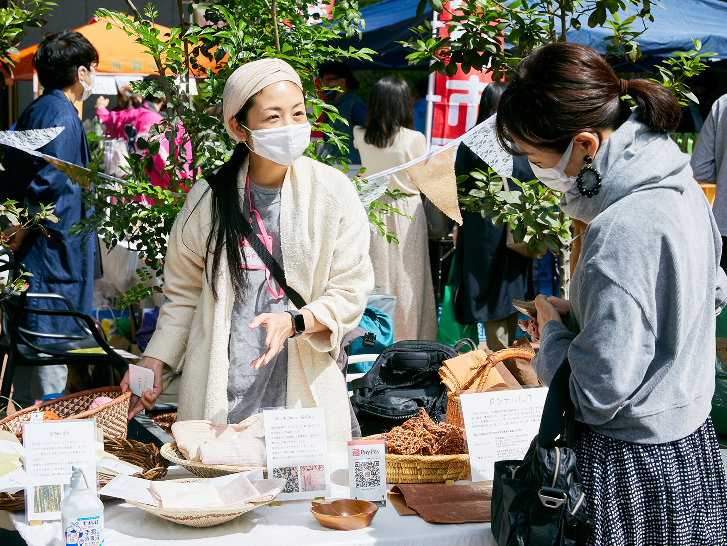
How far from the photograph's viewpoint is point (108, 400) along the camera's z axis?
2075 mm

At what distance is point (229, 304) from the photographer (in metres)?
2.06

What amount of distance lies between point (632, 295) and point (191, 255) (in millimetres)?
1343

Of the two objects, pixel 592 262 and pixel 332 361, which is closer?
pixel 592 262

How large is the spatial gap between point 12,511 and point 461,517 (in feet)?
3.59

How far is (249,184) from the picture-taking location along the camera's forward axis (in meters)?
2.18

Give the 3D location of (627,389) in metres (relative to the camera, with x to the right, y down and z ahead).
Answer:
(0.51, 0.23, 1.33)

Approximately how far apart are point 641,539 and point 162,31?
22.0 feet

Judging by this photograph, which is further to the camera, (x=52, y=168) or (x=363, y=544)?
(x=52, y=168)

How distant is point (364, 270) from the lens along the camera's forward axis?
2.13m

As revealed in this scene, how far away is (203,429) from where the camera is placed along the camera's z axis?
190cm

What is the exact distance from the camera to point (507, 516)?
146cm

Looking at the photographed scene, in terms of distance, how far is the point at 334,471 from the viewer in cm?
187

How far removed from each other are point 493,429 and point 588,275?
0.75m

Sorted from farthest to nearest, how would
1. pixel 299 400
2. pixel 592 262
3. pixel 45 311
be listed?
1. pixel 45 311
2. pixel 299 400
3. pixel 592 262

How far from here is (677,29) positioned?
7679 mm

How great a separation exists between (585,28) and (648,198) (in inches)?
265

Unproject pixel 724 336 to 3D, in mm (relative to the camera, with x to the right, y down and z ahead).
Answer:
(1426, 251, 2690)

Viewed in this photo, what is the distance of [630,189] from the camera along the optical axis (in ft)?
4.50

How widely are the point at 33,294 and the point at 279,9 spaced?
180 cm

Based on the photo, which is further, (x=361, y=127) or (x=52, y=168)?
(x=361, y=127)

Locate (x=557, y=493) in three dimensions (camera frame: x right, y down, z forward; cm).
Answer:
(39, 44, 137)

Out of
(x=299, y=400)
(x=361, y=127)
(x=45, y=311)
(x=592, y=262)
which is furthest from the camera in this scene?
(x=361, y=127)
